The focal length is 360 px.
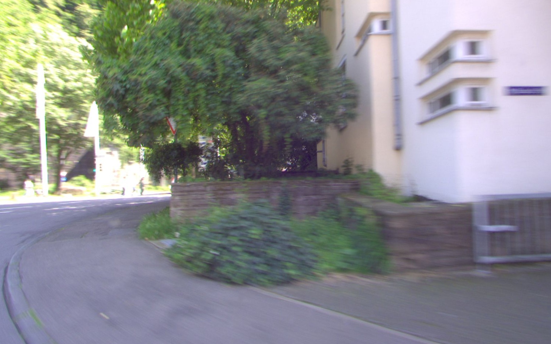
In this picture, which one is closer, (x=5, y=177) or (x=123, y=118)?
(x=123, y=118)

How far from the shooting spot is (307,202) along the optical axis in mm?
7952

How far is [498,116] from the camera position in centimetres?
567

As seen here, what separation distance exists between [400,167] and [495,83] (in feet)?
9.33

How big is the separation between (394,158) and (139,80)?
5764 mm

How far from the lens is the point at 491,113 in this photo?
223 inches

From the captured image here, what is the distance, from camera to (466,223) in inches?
180

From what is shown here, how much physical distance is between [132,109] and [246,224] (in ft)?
17.0

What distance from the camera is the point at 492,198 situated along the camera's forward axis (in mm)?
4542

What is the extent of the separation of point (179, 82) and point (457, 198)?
5.78m

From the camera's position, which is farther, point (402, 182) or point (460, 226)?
point (402, 182)

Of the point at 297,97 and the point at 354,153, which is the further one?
the point at 354,153

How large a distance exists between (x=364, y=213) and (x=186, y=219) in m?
3.90

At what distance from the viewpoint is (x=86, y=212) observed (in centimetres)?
1385

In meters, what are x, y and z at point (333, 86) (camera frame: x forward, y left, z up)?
(7.36, -1.20, 1.70)

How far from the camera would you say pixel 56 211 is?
46.0ft

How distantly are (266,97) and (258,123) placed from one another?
1.05 meters

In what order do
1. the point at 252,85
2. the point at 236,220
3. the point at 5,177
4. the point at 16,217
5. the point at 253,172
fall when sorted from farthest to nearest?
the point at 5,177, the point at 16,217, the point at 253,172, the point at 252,85, the point at 236,220

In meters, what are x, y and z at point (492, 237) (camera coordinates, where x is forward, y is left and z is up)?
(4.57, -2.85, -0.82)

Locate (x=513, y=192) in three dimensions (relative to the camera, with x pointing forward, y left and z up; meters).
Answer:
(5.62, -3.86, -0.32)

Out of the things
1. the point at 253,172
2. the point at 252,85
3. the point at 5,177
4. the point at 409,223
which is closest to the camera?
the point at 409,223

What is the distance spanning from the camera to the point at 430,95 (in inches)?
268

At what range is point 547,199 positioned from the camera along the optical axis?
15.2ft
